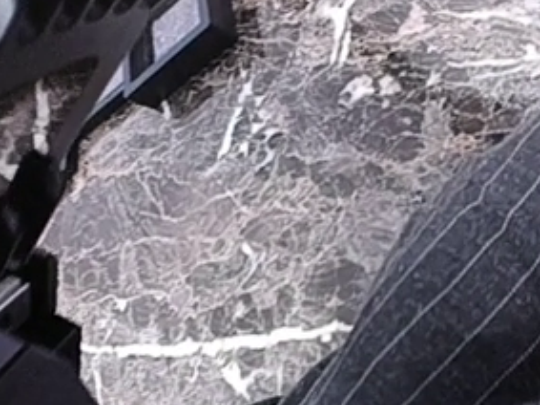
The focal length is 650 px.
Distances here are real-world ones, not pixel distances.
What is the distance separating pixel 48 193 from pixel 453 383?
9.0cm

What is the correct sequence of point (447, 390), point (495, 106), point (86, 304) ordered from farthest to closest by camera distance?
point (86, 304) > point (495, 106) > point (447, 390)

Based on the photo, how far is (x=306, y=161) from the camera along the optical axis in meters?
0.27

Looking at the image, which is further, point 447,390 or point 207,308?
point 207,308

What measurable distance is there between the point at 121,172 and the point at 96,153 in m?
0.04

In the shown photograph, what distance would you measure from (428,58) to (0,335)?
188 mm

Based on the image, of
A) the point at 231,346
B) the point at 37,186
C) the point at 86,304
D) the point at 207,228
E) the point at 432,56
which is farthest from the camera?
the point at 86,304

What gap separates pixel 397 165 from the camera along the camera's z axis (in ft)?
0.79

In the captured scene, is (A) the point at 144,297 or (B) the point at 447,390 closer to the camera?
(B) the point at 447,390

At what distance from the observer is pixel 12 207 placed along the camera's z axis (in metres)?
0.08

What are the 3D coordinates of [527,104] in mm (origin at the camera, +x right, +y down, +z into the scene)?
(87, -35, 210)

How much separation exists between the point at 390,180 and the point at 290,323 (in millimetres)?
69

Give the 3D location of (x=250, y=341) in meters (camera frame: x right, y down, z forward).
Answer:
(-0.008, 0.058, 0.270)

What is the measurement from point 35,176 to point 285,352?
0.19m

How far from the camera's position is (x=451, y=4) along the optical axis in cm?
24.3

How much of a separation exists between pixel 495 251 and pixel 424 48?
12.6 cm

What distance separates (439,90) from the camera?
0.777ft

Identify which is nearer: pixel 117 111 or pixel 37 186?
pixel 37 186

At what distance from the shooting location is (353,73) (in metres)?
0.27

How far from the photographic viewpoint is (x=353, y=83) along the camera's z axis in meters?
0.27

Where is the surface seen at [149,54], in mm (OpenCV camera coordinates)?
(-70, -85, 368)

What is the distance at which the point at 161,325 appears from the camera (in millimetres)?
312

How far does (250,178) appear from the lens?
29.3cm
